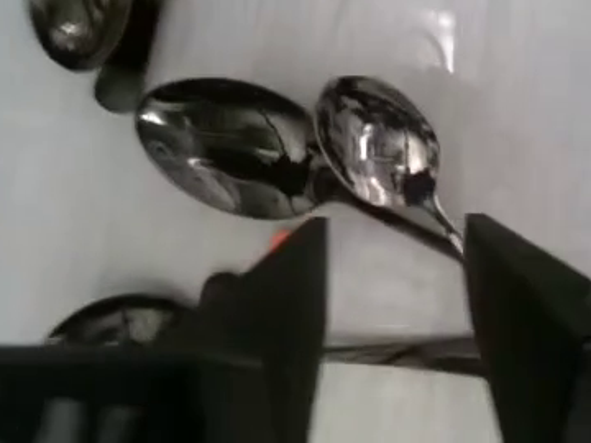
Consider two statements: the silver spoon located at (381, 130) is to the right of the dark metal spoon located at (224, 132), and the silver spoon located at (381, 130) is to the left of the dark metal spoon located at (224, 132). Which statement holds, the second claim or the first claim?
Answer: the first claim
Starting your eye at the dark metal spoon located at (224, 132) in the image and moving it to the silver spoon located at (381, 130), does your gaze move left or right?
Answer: right
